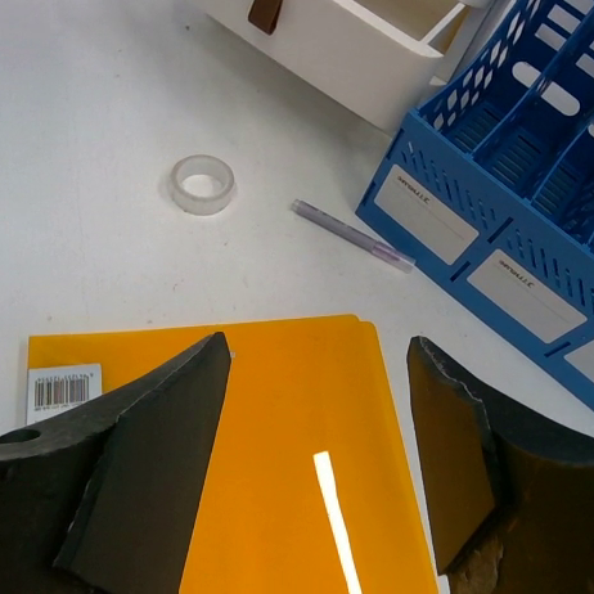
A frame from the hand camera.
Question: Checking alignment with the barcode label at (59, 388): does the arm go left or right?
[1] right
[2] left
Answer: 2

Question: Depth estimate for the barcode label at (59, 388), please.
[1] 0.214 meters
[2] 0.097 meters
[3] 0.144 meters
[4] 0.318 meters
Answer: 4

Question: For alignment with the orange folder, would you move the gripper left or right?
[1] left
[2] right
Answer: 1

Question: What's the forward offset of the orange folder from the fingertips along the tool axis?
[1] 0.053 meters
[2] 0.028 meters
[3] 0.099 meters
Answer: 3

